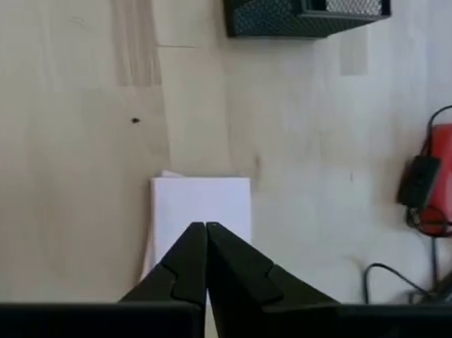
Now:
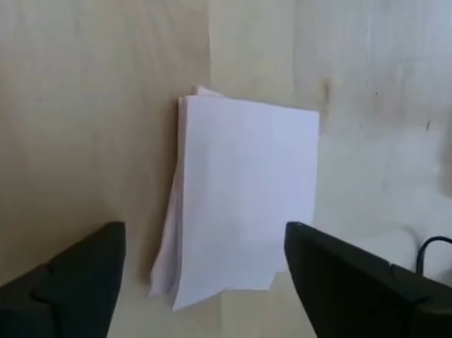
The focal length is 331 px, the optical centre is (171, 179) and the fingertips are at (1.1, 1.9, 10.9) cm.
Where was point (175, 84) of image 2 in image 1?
[147, 171]
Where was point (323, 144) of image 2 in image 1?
[260, 200]
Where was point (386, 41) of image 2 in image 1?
[301, 123]
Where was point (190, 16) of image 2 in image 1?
[156, 131]
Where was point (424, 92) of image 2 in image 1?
[341, 152]
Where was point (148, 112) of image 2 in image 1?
[132, 189]
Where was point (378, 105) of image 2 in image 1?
[304, 167]
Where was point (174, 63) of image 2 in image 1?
[147, 159]
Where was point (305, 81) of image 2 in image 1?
[240, 158]
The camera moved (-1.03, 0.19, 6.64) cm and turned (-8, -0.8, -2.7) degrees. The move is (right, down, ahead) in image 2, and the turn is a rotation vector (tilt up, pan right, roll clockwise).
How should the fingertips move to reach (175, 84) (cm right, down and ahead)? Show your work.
In image 1: (147, 171)
Lens distortion: small
With the camera's turn undone = (147, 171) rotated by (8, 0.8, 2.7) degrees = (153, 123)
Shift in y = 123 - 84 = 39 px
Pixels from centre = 123 - 179 = -56 px
Depth = (focal length * move down - pixels from centre * move ahead) / shift = (331 * 0.19 - (-56) * 6.64) / 39 = (62.89 - (-371.84)) / 39 = 434.73 / 39 = 11.1 cm
Right of the camera = (x - centre x) * depth / focal length = (175 - 171) * 11.1 / 331 = 0.1 cm
Down from the camera = (y - centre y) * depth / focal length = (84 - 179) * 11.1 / 331 = -3.2 cm
From the fingertips = (right, down, depth) - fingertips = (0.1, -3.2, 11.1) - (1.1, 1.9, 10.9) = (-1.0, -5.1, 0.2) cm
Between the fingers? no
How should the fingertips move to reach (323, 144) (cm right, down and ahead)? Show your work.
In image 1: (260, 200)
Lens distortion: small
With the camera's turn undone = (260, 200) rotated by (8, 0.8, 2.7) degrees = (265, 158)
Shift in x = 265 - 323 = -58 px
Pixels from centre = 265 - 171 = 94 px
Depth = (focal length * move right - pixels from centre * move ahead) / shift = (331 * (-1.03) - 94 * 6.64) / (-58) = (-340.93 - 624.16) / (-58) = -965.09 / (-58) = 16.6 cm
Right of the camera = (x - centre x) * depth / focal length = (323 - 171) * 16.6 / 331 = 7.6 cm
Down from the camera = (y - centre y) * depth / focal length = (144 - 179) * 16.6 / 331 = -1.8 cm
From the fingertips = (right, down, depth) - fingertips = (7.6, -1.8, 16.6) - (1.1, 1.9, 10.9) = (6.5, -3.7, 5.7) cm
Between the fingers? no
